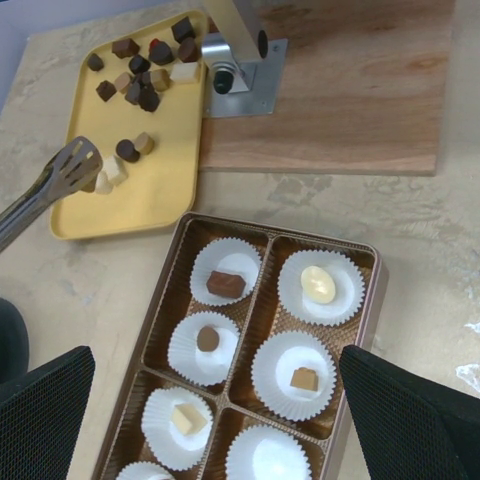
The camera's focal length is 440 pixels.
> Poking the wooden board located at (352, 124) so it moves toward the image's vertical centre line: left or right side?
right
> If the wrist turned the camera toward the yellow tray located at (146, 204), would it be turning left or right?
left
